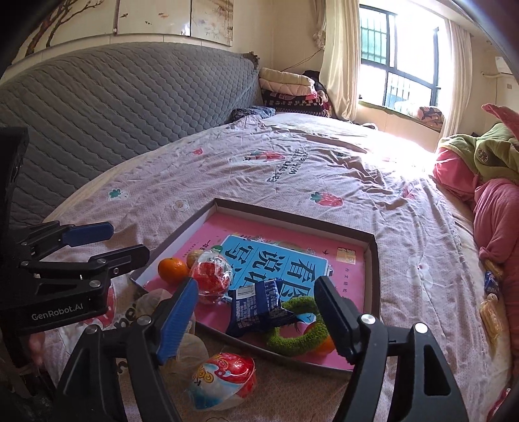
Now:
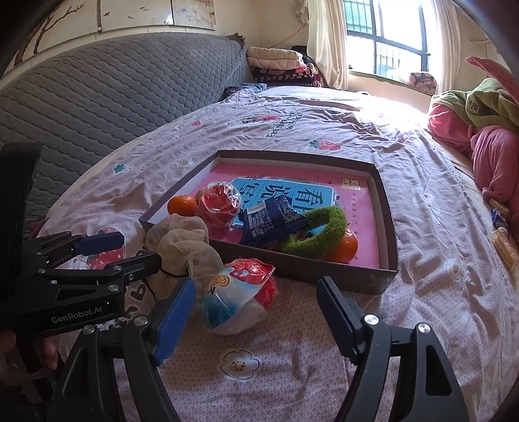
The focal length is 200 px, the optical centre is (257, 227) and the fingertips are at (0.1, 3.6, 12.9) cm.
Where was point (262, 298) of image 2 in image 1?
[241, 393]
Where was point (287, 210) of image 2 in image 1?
[275, 307]
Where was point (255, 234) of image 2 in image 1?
[241, 326]
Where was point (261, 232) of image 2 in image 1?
[247, 324]
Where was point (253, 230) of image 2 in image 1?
[239, 322]
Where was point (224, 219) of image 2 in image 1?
[213, 298]
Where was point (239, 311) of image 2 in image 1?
[221, 403]
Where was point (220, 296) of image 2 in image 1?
[205, 391]
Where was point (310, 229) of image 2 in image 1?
[297, 316]
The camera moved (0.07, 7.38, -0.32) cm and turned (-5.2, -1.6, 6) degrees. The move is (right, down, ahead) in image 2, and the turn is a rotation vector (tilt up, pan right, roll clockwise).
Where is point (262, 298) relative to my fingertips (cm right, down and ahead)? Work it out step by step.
Same point in image 1: (241, 393)
Lens distortion: too large to triangulate
Estimated depth ≈ 13.7 cm
Right of the camera ≈ 0.3 cm
Down from the camera ≈ 5.1 cm
Offset = (right, down, depth) − fingertips = (0.3, 5.1, 13.7) − (0.1, 3.6, 12.9) = (0.2, 1.5, 0.8) cm
Between the fingers? maybe
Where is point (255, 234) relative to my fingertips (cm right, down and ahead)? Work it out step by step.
Same point in image 1: (241, 326)
Lens distortion: too large to triangulate
Estimated depth ≈ 19.0 cm
Right of the camera = (x − centre x) × depth / focal length = (255 − 257) × 19.0 / 200 = -0.2 cm
Down from the camera = (y − centre y) × depth / focal length = (234 − 227) × 19.0 / 200 = 0.7 cm
Offset = (right, down, depth) − fingertips = (-0.2, 0.7, 19.0) − (0.1, 3.6, 12.9) = (-0.3, -2.9, 6.1) cm
Between the fingers? no
